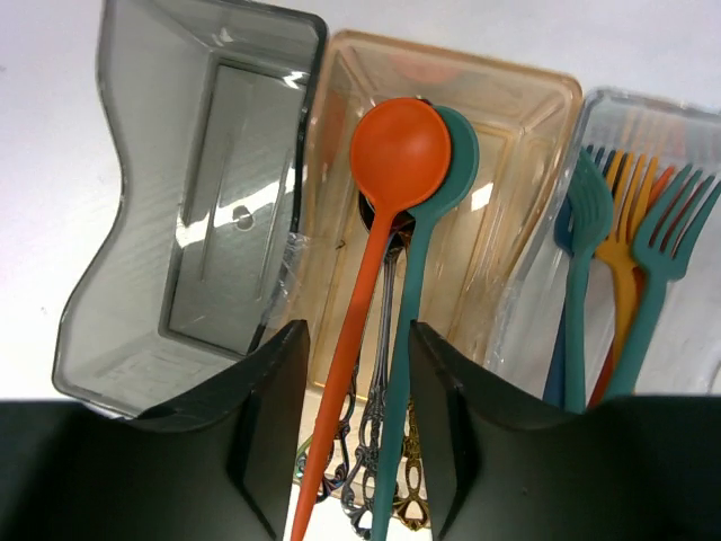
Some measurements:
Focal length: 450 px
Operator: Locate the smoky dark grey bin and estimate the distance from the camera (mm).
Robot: (123, 248), 192mm
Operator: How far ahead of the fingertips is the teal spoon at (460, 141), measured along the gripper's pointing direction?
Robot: approx. 70mm
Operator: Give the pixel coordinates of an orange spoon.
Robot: (398, 153)
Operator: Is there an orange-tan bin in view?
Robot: yes
